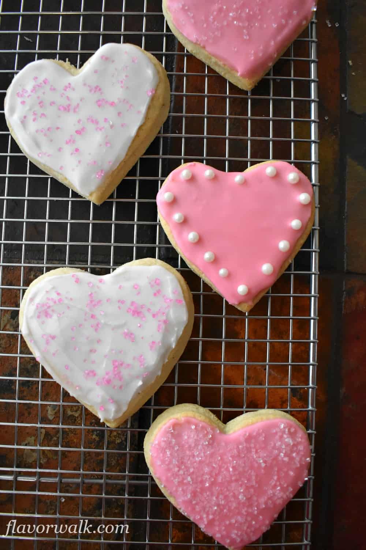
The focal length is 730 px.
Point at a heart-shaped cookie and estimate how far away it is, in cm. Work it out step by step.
Location: (108, 332)
Edge pixels: (26, 338), (192, 324)
Apparent span = sqrt((192 - 26)^2 + (338 - 324)^2) = 167 px
Real span: about 7.1 cm
Depth = focal length * real span / apparent span = 730 * 7.1 / 167 = 31.0 cm
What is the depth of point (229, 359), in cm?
33.6
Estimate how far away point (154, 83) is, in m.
0.318
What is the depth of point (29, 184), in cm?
34.4
